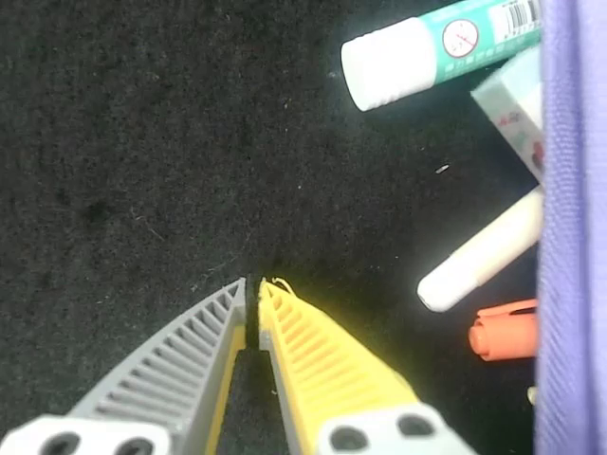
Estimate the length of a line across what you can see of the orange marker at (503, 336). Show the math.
True span ≈ 1.8 cm
Edges: (501, 304), (506, 360)
Span in the image = √((506 − 501)² + (360 − 304)²) = 56 px
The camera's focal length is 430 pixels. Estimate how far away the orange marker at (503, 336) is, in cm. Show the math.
Distance from the camera = focal length × true span ÷ span in the image = 430 × 1.8 ÷ 56 = 13.8 cm
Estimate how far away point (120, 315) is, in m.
0.152
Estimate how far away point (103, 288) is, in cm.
15.4
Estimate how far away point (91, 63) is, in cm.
16.3
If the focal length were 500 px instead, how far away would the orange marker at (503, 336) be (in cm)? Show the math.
Distance from the camera = focal length × true span ÷ span in the image = 500 × 1.8 ÷ 56 = 16.1 cm
